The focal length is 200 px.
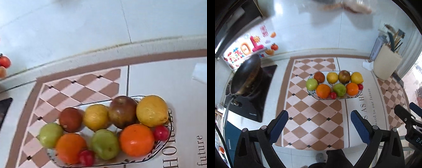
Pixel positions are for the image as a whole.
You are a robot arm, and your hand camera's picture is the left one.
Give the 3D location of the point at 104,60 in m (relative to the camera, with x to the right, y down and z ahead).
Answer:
(0.002, -0.072, 0.606)

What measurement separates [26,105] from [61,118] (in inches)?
9.59

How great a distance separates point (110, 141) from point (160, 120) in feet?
0.324

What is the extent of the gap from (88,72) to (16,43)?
26.6 cm

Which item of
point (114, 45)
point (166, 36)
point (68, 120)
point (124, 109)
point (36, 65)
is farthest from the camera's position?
point (36, 65)

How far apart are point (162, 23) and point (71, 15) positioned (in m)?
0.246

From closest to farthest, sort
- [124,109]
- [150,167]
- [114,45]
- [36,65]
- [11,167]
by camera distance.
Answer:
1. [150,167]
2. [124,109]
3. [11,167]
4. [114,45]
5. [36,65]

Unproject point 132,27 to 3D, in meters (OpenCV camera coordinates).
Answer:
(0.075, -0.160, 0.532)

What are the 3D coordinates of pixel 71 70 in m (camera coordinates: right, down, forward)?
(-0.104, -0.045, 0.637)

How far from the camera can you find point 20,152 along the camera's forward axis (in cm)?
47.2

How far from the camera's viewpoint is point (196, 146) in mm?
327

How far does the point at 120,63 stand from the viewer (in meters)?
0.584

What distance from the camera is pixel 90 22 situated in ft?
1.753

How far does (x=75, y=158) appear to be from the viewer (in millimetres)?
355

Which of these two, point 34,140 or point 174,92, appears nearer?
point 174,92

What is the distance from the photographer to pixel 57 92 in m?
0.589

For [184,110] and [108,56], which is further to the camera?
[108,56]

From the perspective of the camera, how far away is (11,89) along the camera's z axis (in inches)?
28.27

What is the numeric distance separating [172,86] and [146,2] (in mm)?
232

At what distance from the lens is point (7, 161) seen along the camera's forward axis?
1.533ft

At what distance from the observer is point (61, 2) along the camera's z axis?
0.494 meters

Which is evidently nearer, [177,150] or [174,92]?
[177,150]

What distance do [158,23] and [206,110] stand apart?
271 millimetres
